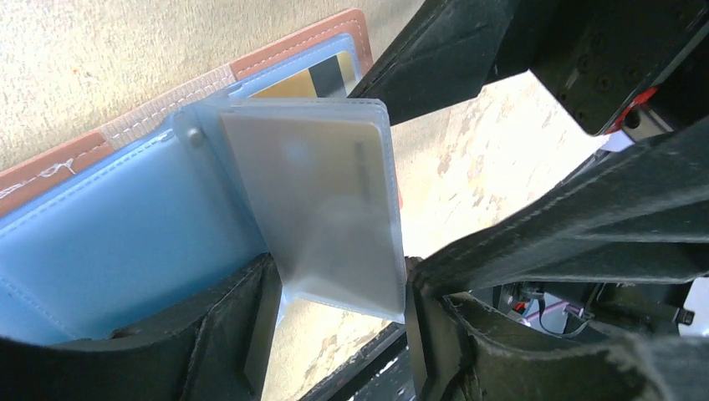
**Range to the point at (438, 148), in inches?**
around 8.9in

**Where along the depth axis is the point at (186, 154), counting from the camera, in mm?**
around 115mm

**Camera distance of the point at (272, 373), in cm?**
around 18.5cm

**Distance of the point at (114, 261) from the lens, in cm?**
around 10.8cm

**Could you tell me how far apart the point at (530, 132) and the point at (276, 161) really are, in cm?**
around 28.2cm

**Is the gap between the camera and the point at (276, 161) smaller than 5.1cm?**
no

